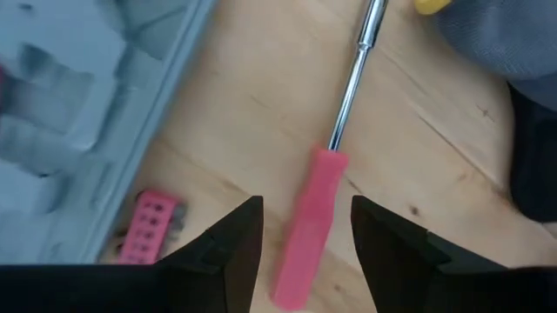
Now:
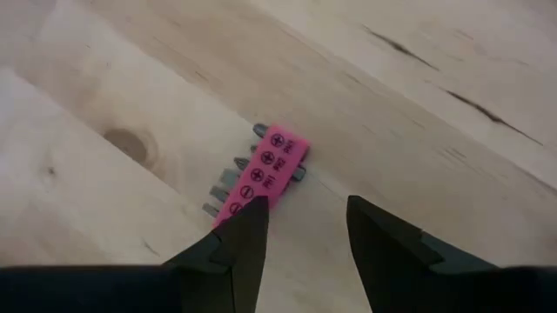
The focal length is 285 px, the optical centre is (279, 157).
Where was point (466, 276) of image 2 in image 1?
on the gripper
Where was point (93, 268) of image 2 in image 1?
on the gripper
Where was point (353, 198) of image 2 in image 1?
on the gripper
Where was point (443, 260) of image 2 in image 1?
on the gripper
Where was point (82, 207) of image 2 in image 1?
out of view
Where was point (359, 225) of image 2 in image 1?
on the gripper
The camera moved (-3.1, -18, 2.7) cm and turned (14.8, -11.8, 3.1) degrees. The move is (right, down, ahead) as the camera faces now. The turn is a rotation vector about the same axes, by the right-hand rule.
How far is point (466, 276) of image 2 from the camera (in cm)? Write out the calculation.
Same point in image 1: it moves with the camera, so can't triangulate
Depth by eye ≈ 4.8 cm
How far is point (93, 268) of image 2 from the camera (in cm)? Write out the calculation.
Same point in image 1: it moves with the camera, so can't triangulate
Depth by eye ≈ 3.5 cm
